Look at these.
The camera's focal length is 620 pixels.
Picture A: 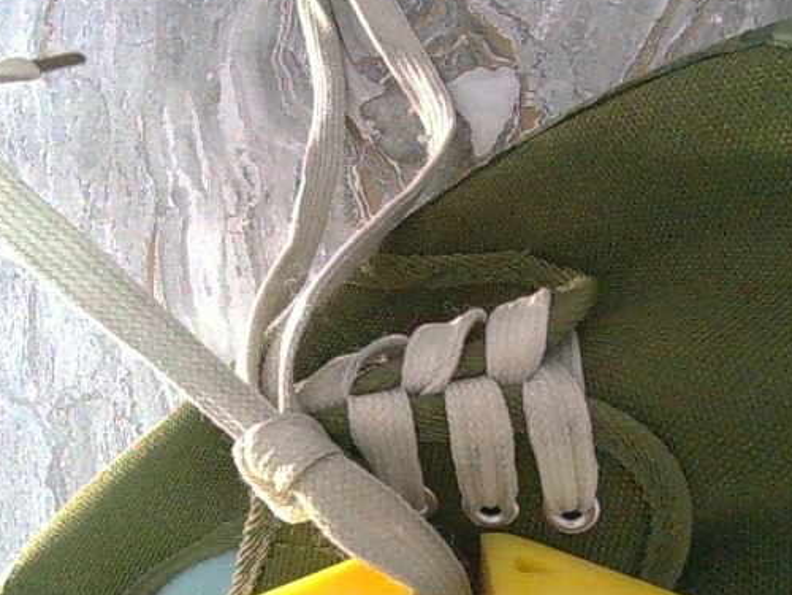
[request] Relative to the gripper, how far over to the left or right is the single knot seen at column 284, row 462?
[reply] Just about 2.2 cm left.
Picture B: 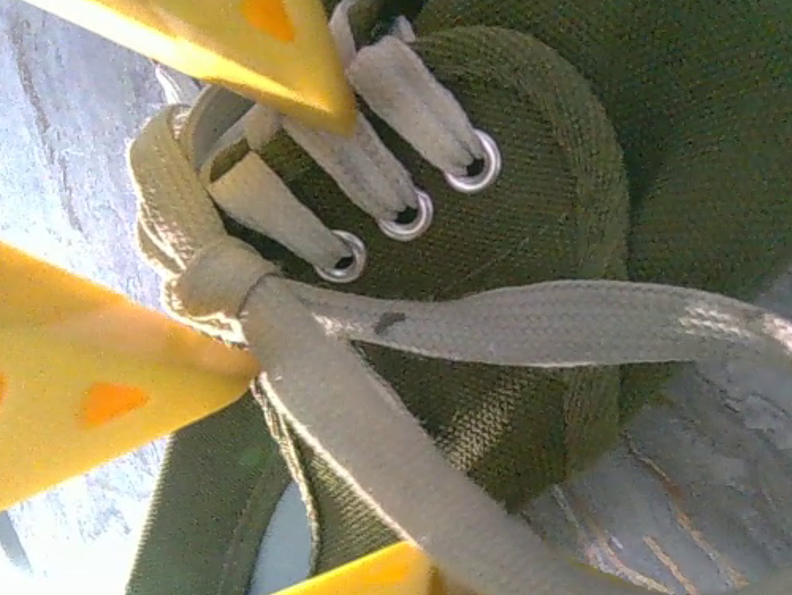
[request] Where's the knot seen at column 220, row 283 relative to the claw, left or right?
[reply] For the knot seen at column 220, row 283, it's left.
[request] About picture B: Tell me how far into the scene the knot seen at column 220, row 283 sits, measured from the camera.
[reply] Maybe 7.7 cm.
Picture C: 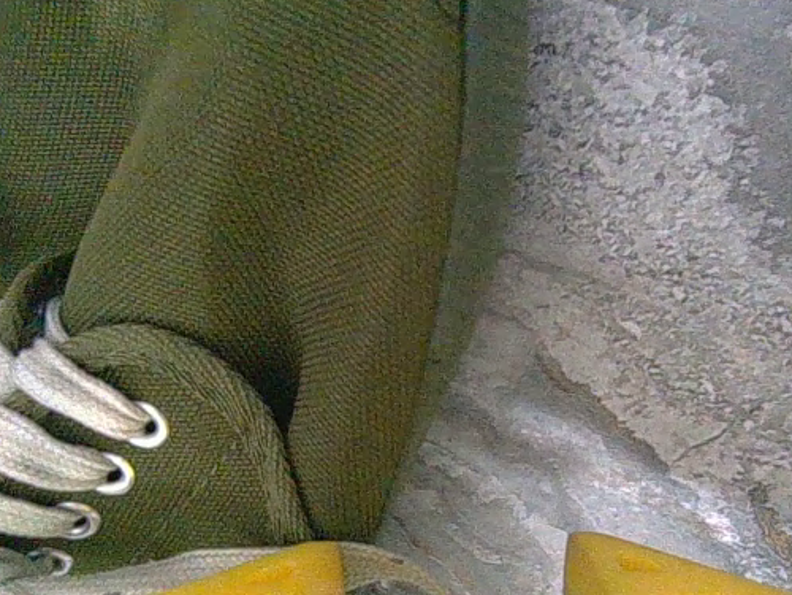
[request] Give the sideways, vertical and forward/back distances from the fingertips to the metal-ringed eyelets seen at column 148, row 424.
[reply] 4.5 cm left, 2.1 cm up and 0.6 cm forward to reach the metal-ringed eyelets seen at column 148, row 424.
